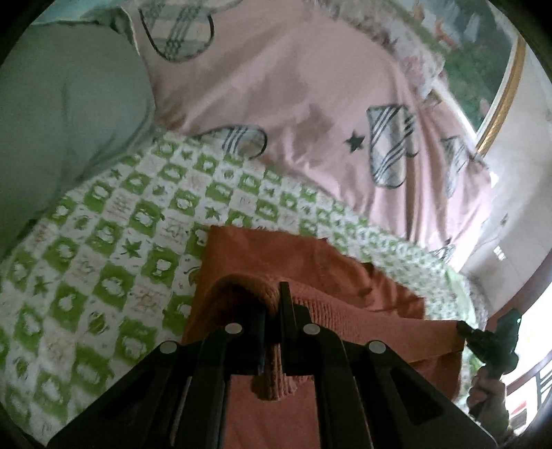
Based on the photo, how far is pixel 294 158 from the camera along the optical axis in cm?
40.1

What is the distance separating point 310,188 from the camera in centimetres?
43.5

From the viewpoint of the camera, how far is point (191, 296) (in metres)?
0.212

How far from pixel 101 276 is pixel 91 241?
1.84 inches

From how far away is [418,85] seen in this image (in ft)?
1.071

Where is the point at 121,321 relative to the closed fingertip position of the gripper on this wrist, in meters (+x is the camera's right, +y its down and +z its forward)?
(-0.143, 0.050, 0.022)

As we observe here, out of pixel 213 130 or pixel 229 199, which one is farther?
pixel 213 130

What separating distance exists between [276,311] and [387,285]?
1.220 feet

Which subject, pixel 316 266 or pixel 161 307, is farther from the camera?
pixel 316 266

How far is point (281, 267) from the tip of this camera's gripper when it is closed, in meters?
0.150

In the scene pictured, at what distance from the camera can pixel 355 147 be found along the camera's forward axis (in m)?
0.375

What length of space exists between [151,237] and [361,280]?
341 mm

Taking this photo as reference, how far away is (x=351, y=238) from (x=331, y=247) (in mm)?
107

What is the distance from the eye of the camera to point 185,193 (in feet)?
0.929

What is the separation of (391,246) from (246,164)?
0.418 metres

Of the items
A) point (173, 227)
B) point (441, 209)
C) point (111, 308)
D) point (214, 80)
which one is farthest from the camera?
point (441, 209)

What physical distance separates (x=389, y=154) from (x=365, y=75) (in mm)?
179

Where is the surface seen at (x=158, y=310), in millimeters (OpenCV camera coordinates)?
(-114, 79, 182)

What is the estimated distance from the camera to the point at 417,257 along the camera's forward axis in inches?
21.26

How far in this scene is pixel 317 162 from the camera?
1.334ft

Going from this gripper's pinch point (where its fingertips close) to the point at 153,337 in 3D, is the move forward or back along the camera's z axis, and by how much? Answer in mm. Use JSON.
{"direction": "forward", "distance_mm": 31}

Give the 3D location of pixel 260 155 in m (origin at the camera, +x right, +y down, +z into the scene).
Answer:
(-0.022, -0.152, 0.403)

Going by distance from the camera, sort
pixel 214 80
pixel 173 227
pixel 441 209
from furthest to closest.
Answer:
1. pixel 441 209
2. pixel 214 80
3. pixel 173 227

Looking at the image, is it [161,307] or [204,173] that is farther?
[204,173]

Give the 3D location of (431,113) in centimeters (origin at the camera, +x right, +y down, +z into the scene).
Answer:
(41.4, -30.6, 37.0)

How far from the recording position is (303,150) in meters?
0.389

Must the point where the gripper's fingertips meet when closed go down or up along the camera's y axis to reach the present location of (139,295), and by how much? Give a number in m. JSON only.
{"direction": "down", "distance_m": 0.029}
